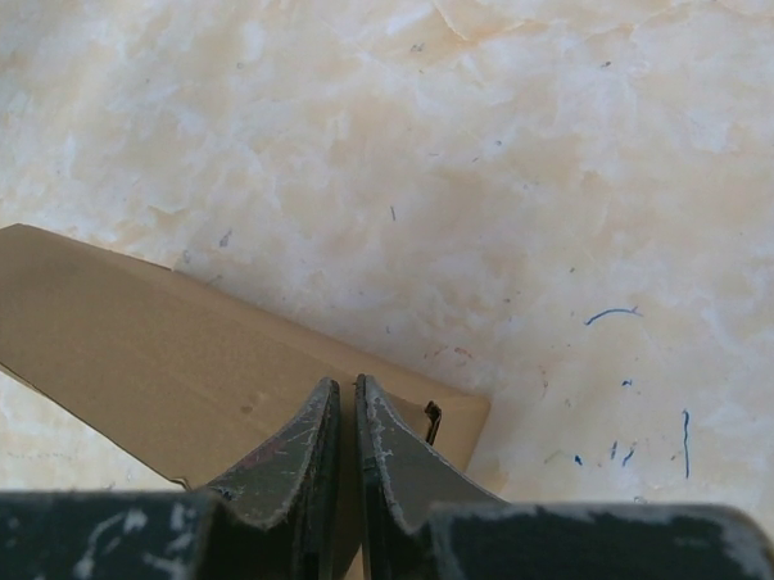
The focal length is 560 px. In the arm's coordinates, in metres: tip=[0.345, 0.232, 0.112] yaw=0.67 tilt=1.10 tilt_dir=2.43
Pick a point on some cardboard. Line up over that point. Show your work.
Cardboard: at (184, 371)
Where the gripper would land: (430, 402)
Gap right in the image ≈ -0.050 m
Gap up in the image ≈ 0.005 m
Image right, in the arm's axes = (cos(yaw), sin(yaw)) = (cos(0.67), sin(0.67)) = (0.784, 0.621)
Image up, in the arm's axes = (-sin(yaw), cos(yaw)) = (-0.621, 0.784)
Move = gap right × image right + gap up × image up = -0.050 × (0.784, 0.621) + 0.005 × (-0.621, 0.784) = (-0.042, -0.027) m
Target = tip + move = (0.345, 0.232) + (-0.042, -0.027) = (0.303, 0.205) m
Distance to move = √((-0.042)² + (-0.027)²) = 0.050 m
Lined up before moving (within 0.02 m)? 0.050 ≥ 0.02, so no
